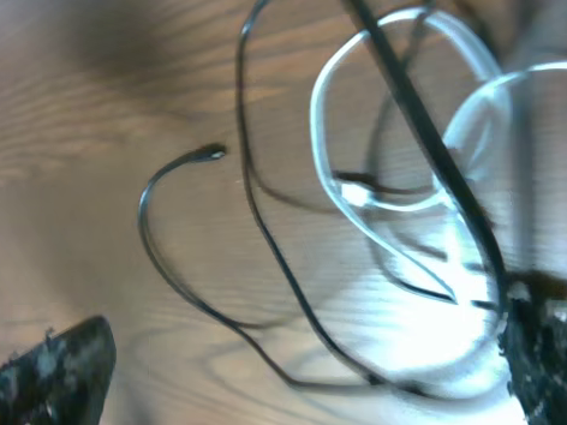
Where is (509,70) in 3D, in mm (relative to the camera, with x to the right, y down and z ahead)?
(113, -71, 188)

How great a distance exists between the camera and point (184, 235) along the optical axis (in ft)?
1.125

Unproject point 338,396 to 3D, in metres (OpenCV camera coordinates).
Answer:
(0.043, 0.143, 0.301)

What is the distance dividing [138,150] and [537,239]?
30.6 centimetres

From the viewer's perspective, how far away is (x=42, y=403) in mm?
74

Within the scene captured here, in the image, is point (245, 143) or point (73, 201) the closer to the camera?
point (245, 143)

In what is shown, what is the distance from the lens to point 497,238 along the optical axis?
212 mm

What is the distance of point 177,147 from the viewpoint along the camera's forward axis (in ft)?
1.049

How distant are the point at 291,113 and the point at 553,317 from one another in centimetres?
19.5

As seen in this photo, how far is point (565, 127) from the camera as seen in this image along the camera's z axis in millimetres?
183

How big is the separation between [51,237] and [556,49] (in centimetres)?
50.2

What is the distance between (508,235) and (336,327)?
13.4 cm

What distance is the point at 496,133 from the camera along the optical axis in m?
0.199

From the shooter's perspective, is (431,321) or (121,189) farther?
(121,189)

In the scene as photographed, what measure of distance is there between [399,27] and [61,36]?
1.017ft

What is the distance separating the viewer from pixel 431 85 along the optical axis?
8.23 inches

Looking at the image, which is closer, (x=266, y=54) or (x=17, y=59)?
(x=266, y=54)

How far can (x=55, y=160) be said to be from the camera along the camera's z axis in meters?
0.415

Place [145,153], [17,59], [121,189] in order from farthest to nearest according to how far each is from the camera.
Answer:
[17,59], [121,189], [145,153]

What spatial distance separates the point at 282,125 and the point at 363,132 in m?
0.057

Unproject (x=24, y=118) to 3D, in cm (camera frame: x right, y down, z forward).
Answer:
(-27.8, -10.1, 42.5)

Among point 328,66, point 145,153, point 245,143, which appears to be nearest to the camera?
point 328,66

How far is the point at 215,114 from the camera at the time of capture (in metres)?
0.291
